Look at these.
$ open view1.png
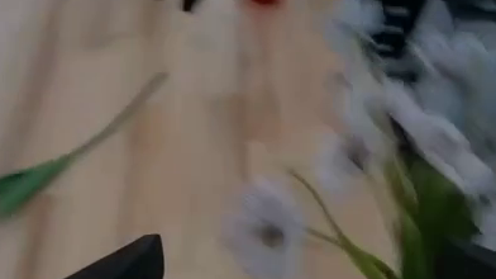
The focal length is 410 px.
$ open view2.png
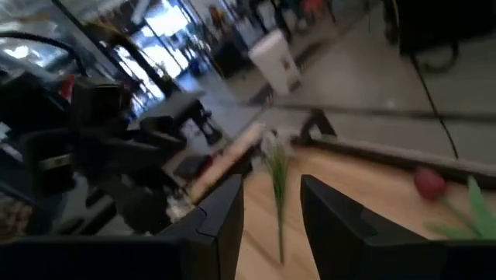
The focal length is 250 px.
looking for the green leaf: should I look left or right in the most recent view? right
